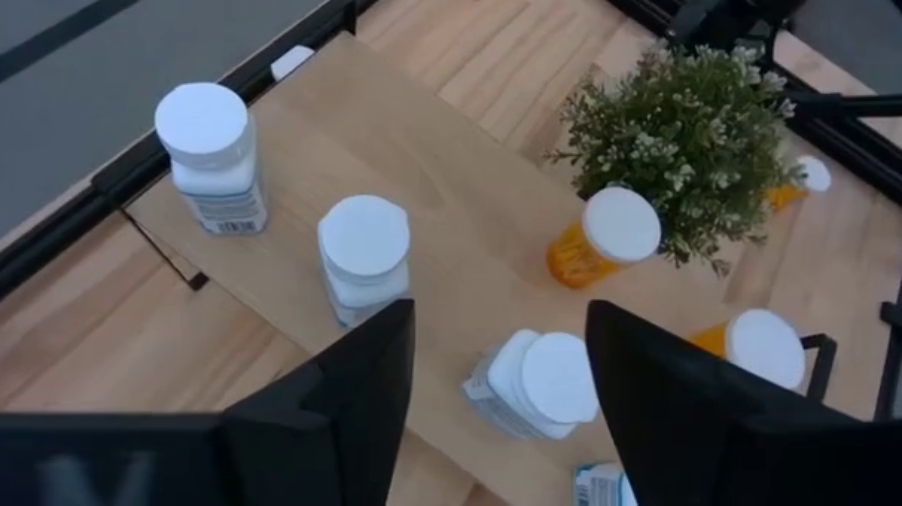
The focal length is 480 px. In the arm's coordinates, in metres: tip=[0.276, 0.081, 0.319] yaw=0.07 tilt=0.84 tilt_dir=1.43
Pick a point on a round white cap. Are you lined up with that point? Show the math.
Round white cap: at (764, 344)
Going straight down, the gripper lands at: (386, 441)
Offset right in the image ~ 0.187 m
Offset up in the image ~ 0.037 m
Image right, in the arm's axes = (cos(yaw), sin(yaw)) = (cos(0.07), sin(0.07)) = (0.998, 0.070)
Image up, in the arm's axes = (-sin(yaw), cos(yaw)) = (-0.070, 0.998)
Move = offset right * image right + offset up * image up = 0.187 * (0.998, 0.070) + 0.037 * (-0.070, 0.998) = (0.184, 0.050) m
New position = tip + move = (0.276, 0.081) + (0.184, 0.050) = (0.460, 0.131) m
Distance to move = sqrt(0.184**2 + 0.050**2) = 0.191 m
Lined up (within 0.02 m)? 0.191 >= 0.02, so no
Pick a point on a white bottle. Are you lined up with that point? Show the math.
White bottle: at (204, 127)
Going straight down, the gripper lands at: (386, 441)
Offset right in the image ~ -0.111 m
Offset up in the image ~ 0.113 m
Image right, in the arm's axes = (cos(yaw), sin(yaw)) = (cos(0.07), sin(0.07)) = (0.998, 0.070)
Image up, in the arm's axes = (-sin(yaw), cos(yaw)) = (-0.070, 0.998)
Move = offset right * image right + offset up * image up = -0.111 * (0.998, 0.070) + 0.113 * (-0.070, 0.998) = (-0.119, 0.105) m
New position = tip + move = (0.276, 0.081) + (-0.119, 0.105) = (0.157, 0.186) m
Distance to move = sqrt((-0.119)**2 + 0.105**2) = 0.159 m
Lined up (within 0.02 m)? 0.159 >= 0.02, so no
